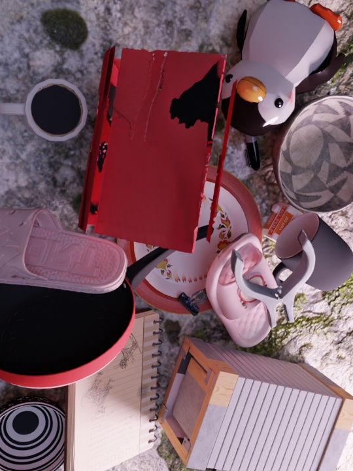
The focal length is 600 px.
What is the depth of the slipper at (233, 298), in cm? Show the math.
Edge pixels: (224, 248), (262, 340)
Physical span across the view: about 15.0 cm
Span in the image = sqrt((262 - 224)^2 + (340 - 248)^2) = 100 px
Distance from the camera = focal length * physical span / span in the image = 600 * 15.0 / 100 = 90.0 cm
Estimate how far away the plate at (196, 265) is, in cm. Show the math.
Edge pixels: (135, 290), (252, 195)
Physical span across the view: about 22.7 cm
Span in the image = sqrt((252 - 135)^2 + (290 - 195)^2) = 151 px
Distance from the camera = focal length * physical span / span in the image = 600 * 22.7 / 151 = 90.2 cm
